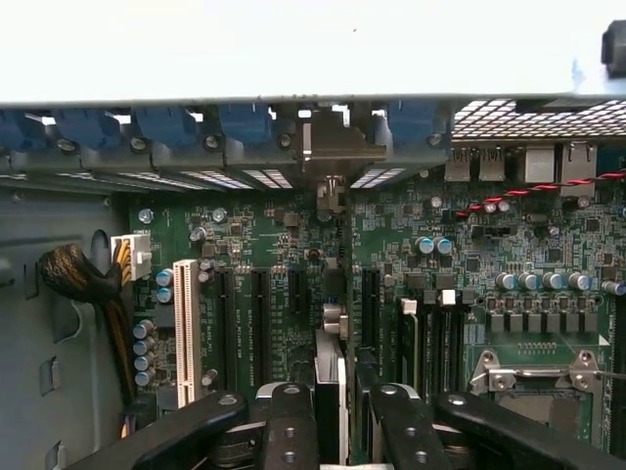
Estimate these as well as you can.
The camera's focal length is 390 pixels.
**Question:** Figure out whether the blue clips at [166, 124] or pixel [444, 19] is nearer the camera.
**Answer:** The nearer one is pixel [444, 19].

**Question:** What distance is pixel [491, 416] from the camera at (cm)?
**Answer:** 9.1 centimetres.

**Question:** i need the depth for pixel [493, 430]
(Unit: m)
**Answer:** Maybe 0.087 metres.

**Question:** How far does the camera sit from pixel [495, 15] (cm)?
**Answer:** 6.3 centimetres or so.

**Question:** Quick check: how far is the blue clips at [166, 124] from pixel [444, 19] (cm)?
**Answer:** Approximately 6.5 centimetres.

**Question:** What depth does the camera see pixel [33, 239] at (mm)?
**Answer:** Roughly 154 millimetres.

